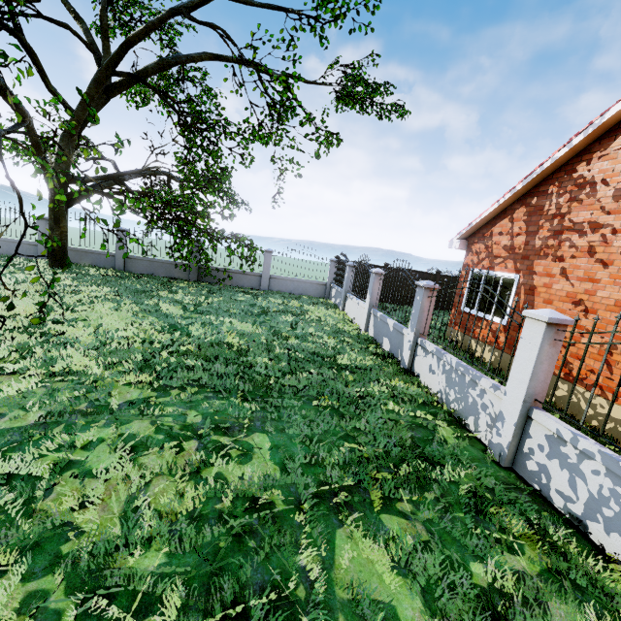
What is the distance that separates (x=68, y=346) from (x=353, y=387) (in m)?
5.70

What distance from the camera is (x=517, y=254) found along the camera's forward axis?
332 inches

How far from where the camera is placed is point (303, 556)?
285 cm

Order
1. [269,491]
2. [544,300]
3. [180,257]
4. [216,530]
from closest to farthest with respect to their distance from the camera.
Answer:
[216,530] < [269,491] < [544,300] < [180,257]

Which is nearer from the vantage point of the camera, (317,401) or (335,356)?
(317,401)

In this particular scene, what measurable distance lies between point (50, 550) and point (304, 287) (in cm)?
1523

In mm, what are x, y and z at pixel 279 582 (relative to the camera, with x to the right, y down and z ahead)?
(-260, 2315, 2641)

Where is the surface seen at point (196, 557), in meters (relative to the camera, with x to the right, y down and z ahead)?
(-1.00, 2.17, 2.73)

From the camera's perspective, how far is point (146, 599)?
2.37 m

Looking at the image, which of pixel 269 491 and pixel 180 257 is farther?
pixel 180 257

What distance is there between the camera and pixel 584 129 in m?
6.75

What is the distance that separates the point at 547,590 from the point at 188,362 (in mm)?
6058

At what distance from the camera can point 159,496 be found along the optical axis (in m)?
3.28

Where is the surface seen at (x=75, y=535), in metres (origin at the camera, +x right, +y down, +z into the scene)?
(-2.09, 1.99, 2.75)

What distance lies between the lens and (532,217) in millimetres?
8094

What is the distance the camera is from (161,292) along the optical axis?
1272cm

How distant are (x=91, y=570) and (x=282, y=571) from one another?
5.09 ft

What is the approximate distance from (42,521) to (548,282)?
9.71 meters

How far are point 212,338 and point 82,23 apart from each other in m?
17.7

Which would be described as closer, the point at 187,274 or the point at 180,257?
the point at 180,257

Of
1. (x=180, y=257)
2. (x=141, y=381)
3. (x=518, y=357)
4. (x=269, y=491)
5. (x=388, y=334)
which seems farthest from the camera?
(x=180, y=257)

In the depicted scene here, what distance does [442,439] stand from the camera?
16.8 ft

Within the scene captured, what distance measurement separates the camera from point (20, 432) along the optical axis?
12.8ft
